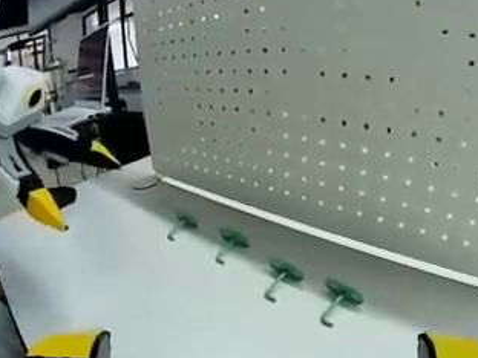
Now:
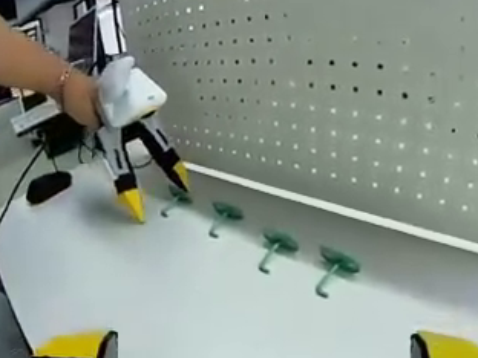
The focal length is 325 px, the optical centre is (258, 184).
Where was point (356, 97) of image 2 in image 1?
[364, 133]
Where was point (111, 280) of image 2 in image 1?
[116, 301]
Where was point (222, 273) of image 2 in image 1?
[229, 299]
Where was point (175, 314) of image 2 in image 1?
[181, 338]
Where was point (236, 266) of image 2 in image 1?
[241, 294]
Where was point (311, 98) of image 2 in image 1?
[322, 132]
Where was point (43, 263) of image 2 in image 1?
[47, 278]
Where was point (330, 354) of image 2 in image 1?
out of view
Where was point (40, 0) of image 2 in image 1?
[53, 10]
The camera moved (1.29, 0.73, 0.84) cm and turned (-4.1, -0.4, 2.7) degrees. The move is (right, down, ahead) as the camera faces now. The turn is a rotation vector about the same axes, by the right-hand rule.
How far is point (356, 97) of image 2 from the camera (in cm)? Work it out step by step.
Same point in image 1: (364, 133)
Lens distortion: too large to triangulate
Estimated depth ≈ 31.1 cm
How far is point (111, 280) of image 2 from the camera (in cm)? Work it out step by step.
Same point in image 1: (116, 301)
Lens distortion: too large to triangulate
Estimated depth ≈ 31.5 cm
